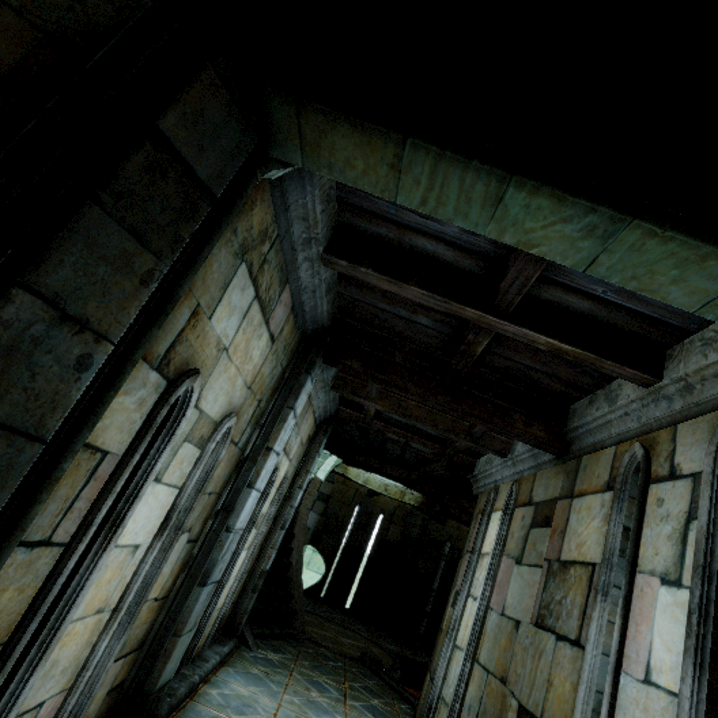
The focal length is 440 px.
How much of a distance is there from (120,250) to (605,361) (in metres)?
3.32

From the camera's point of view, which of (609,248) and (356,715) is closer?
(609,248)

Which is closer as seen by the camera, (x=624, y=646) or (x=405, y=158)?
(x=405, y=158)

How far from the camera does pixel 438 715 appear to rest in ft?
18.0

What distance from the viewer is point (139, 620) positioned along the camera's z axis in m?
3.33

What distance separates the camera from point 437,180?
1874mm

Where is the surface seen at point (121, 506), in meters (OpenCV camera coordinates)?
(-1.30, 0.81, 2.43)

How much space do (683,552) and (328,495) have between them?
46.6 feet

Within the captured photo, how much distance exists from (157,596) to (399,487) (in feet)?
35.5

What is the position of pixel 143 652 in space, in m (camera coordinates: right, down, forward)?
(-1.79, 2.44, 3.62)

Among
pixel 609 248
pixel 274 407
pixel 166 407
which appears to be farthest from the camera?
pixel 274 407

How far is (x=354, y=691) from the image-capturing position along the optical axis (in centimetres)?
720

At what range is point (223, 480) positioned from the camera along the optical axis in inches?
158

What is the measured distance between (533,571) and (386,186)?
4308 mm

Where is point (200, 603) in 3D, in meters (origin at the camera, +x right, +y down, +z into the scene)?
(-1.47, 2.28, 4.06)

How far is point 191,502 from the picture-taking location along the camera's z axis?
3.36 metres

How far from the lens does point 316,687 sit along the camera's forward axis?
263 inches

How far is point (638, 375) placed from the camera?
334 cm

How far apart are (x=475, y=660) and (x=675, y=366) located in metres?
4.15

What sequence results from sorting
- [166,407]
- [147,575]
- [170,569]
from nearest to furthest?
[166,407]
[147,575]
[170,569]

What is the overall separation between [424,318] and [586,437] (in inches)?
82.4

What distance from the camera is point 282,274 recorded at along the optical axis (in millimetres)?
3456

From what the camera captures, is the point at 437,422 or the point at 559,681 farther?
the point at 437,422
